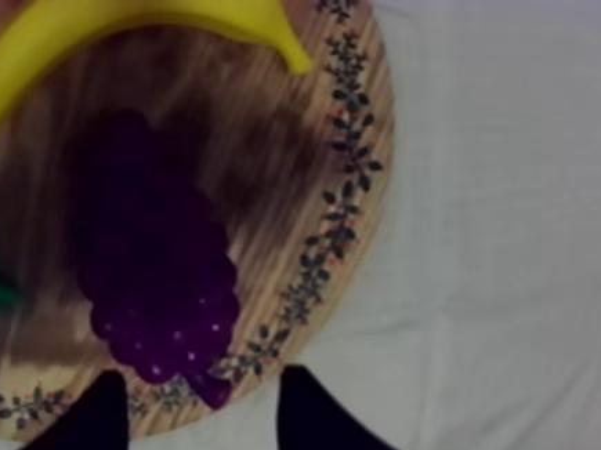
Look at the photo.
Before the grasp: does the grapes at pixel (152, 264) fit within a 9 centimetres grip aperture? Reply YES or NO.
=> YES
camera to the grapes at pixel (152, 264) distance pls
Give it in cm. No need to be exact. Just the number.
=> 20
